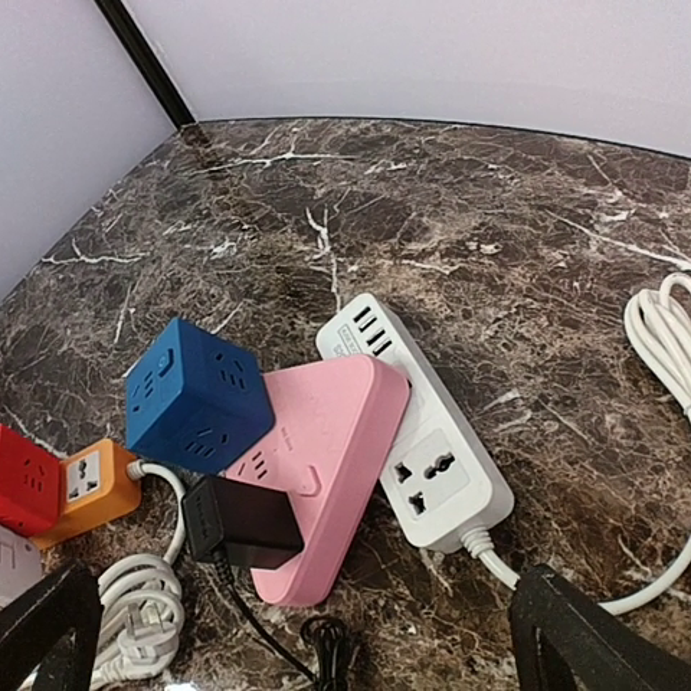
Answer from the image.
To slide the black adapter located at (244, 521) toward the red socket block located at (17, 495), which way do I push it, right or left, from the camera's view? -> Left
From the camera's view, if the gripper moved a little rightward, would the space between it and the red socket block located at (17, 495) get larger or smaller? -> Larger
